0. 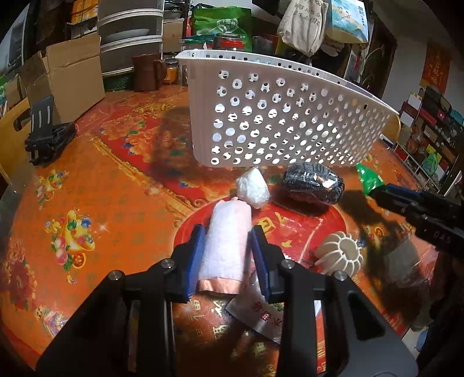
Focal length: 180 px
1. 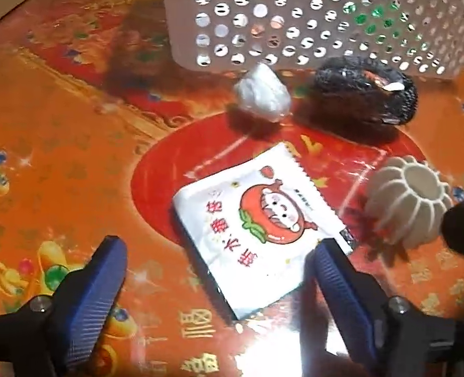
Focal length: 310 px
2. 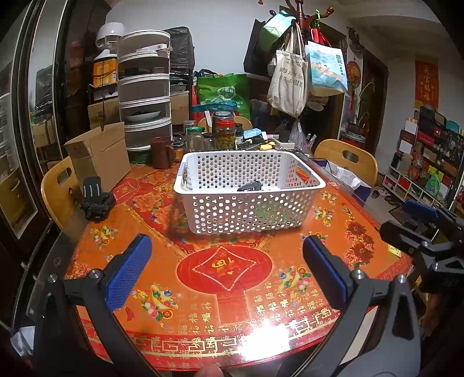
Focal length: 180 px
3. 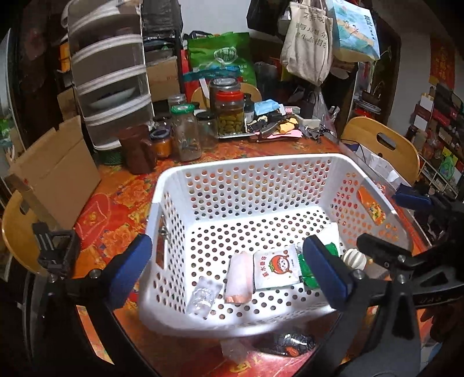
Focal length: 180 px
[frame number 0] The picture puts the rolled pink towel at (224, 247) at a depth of 4.3 in.
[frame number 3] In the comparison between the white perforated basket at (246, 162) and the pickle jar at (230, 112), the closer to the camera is the white perforated basket.
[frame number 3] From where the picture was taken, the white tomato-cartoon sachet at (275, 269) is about 8.5 in away.
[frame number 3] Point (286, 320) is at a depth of 3.9 in.
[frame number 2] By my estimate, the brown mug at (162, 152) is 25.2 in from the camera.
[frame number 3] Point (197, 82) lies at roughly 34.0 in from the camera.
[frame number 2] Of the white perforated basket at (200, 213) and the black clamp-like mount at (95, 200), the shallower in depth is the white perforated basket.
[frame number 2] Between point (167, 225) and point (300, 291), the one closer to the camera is point (300, 291).
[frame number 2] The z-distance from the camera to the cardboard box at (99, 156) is 17.1 in.
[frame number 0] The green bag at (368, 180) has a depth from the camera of 8.7 in.
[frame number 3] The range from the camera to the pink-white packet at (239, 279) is 8.3 in.
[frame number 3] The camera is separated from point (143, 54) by 15.2 in.
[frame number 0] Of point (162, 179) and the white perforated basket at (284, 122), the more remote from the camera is point (162, 179).
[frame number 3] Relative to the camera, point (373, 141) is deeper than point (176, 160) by 3.1 in.
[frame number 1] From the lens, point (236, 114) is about 7.6 in away.
